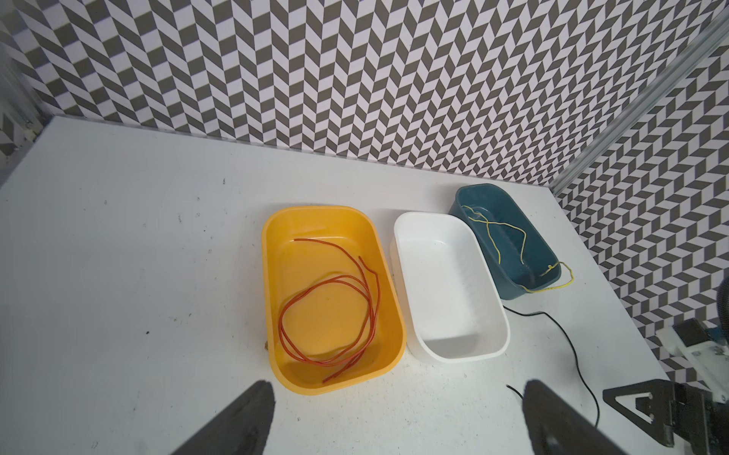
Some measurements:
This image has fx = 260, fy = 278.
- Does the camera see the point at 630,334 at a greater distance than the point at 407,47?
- yes
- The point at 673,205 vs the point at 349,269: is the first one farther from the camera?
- yes
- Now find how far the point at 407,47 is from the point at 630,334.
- 77.2 cm
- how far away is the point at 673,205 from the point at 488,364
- 59.7 cm
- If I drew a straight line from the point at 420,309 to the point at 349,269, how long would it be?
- 14.3 cm
